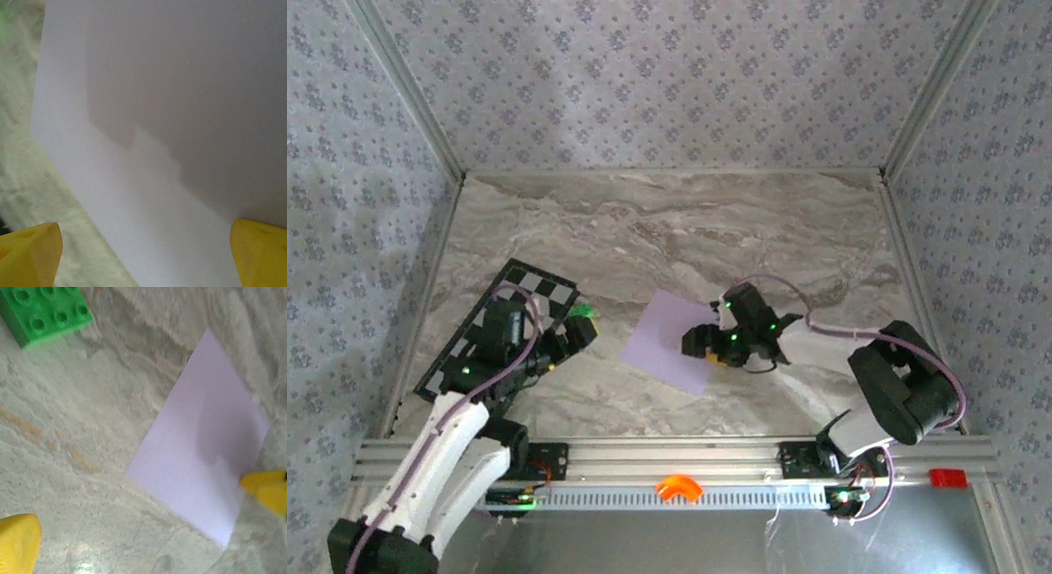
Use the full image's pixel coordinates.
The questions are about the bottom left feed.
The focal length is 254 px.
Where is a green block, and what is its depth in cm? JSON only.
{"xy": [43, 307], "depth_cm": 15.0}
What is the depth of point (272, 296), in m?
0.40
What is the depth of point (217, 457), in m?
0.31
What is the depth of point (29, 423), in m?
0.17
